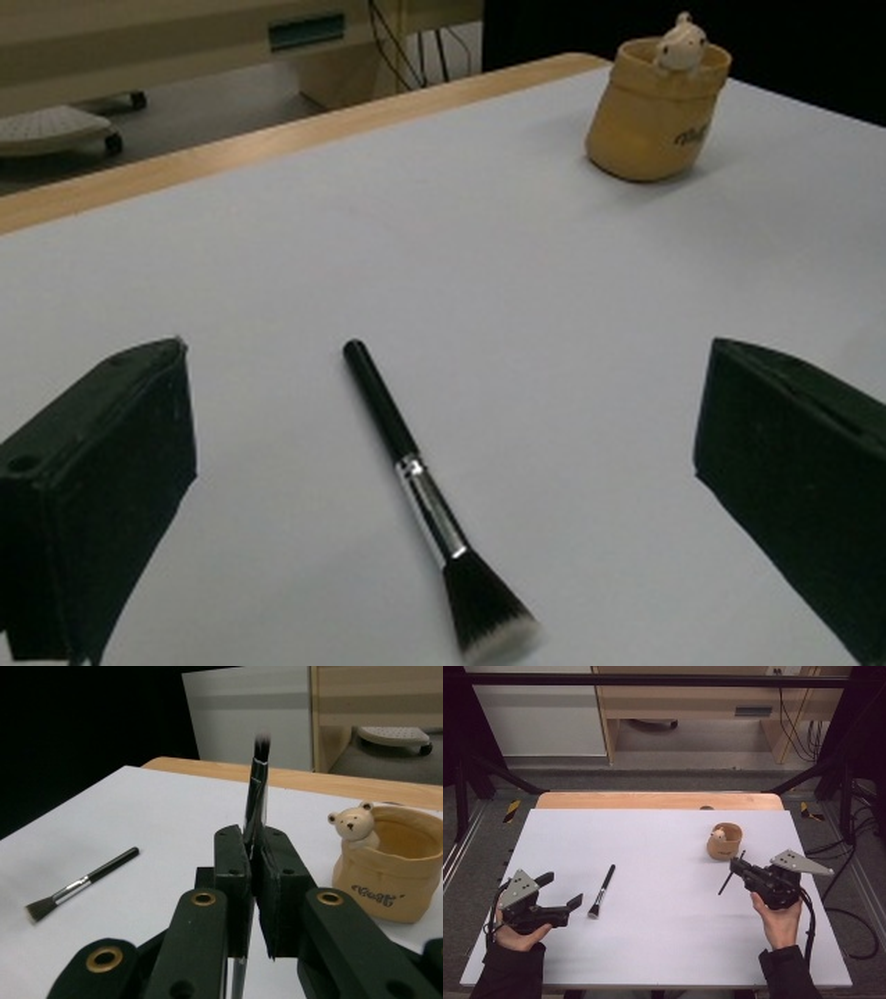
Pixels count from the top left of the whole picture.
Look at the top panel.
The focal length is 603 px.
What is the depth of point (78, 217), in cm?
38.7
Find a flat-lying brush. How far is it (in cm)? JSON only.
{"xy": [425, 500], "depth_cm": 22.5}
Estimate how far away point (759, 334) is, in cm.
30.7
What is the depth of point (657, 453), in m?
0.251
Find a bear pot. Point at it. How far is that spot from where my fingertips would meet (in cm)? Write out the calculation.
Where the fingertips would meet: at (434, 372), depth ≈ 11.4 cm
Bear pot: at (654, 112), depth ≈ 39.5 cm
Ahead = object depth - fingertip depth = 39.5 - 11.4 = 28.1 cm
Right of the fingertips ≈ 17.0 cm
Down from the fingertips ≈ -15.3 cm
Straight-line distance = √(ahead² + right² + down²) = √(28.1² + 17.0² + (-15.3)²) = 36.2 cm
